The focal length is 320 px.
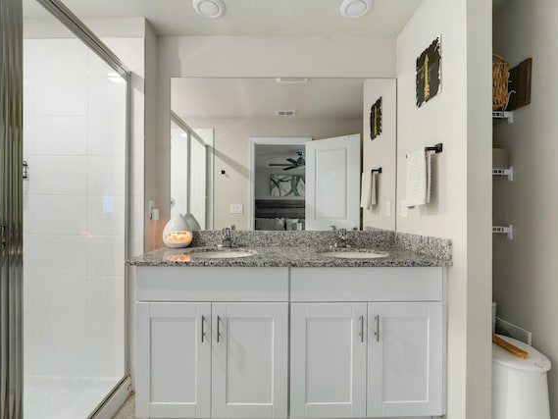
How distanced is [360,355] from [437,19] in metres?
1.78

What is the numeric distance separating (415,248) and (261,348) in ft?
3.47

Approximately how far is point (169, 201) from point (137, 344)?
3.15 feet

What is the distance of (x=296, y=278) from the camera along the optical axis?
1631 millimetres

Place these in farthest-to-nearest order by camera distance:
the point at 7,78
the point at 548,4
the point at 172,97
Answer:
the point at 172,97, the point at 548,4, the point at 7,78

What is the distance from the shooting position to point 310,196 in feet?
7.28

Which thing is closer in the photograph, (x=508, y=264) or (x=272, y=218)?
(x=508, y=264)

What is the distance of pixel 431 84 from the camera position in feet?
5.77

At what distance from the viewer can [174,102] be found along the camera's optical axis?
2204 millimetres

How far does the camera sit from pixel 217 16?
1.95 metres

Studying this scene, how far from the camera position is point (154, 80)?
2157 mm

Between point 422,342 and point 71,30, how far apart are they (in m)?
2.35

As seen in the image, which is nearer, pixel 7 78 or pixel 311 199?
pixel 7 78

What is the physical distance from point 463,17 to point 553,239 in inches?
43.8

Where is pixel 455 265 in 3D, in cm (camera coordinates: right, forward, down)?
(86, 158, 27)

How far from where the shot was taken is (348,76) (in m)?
2.21

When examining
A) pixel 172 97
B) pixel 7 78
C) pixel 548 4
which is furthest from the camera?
pixel 172 97

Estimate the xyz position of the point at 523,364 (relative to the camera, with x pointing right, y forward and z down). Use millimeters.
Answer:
(1076, 1442, 684)

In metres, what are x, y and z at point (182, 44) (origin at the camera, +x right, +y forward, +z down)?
(-0.66, 2.18, -1.12)

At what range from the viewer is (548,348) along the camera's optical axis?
155 centimetres

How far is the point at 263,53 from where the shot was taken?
219cm

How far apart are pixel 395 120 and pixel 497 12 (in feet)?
2.55

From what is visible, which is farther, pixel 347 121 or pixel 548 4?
pixel 347 121
